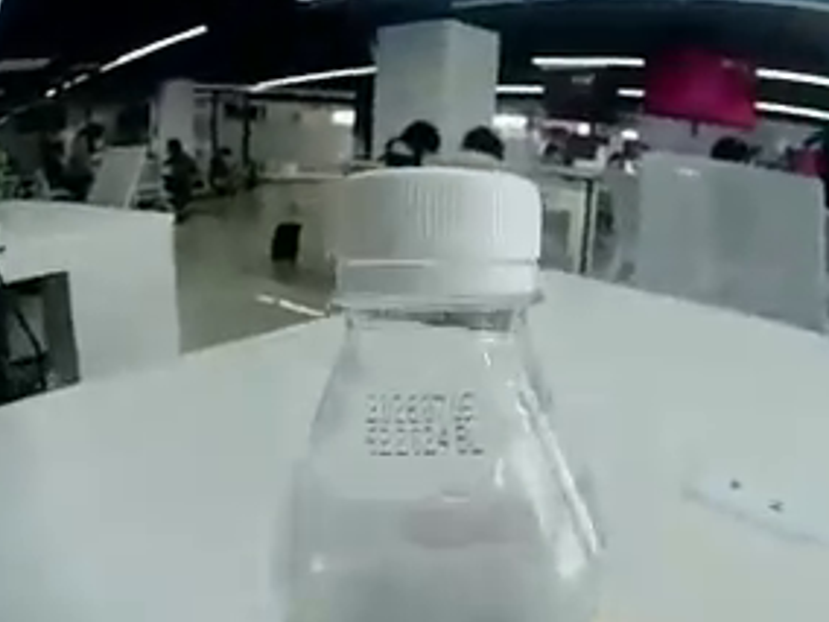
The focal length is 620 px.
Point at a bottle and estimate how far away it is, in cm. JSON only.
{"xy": [439, 518], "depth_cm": 8.4}
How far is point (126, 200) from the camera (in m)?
2.230
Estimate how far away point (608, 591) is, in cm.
28.7
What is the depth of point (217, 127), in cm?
472.3
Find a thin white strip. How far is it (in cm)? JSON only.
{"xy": [197, 30], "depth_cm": 446.6}
